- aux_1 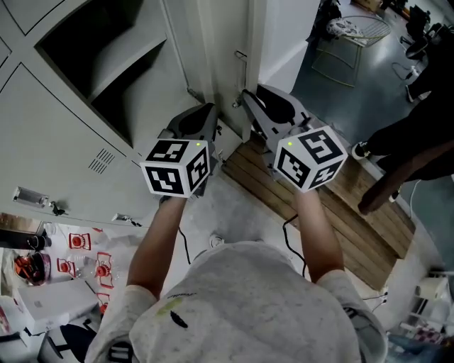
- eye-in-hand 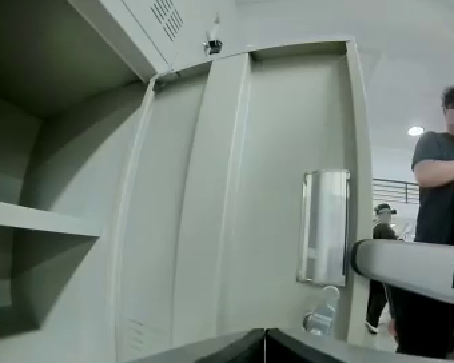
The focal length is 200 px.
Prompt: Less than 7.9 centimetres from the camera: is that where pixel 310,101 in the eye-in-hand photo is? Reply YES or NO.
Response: NO

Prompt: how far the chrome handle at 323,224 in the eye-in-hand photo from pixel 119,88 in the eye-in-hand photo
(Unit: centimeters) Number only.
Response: 38.5

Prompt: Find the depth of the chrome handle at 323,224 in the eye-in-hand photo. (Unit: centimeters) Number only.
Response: 13.2

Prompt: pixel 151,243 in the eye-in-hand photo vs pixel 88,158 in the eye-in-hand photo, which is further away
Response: pixel 88,158 in the eye-in-hand photo

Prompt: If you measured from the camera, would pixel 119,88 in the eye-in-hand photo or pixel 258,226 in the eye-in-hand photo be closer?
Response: pixel 258,226 in the eye-in-hand photo

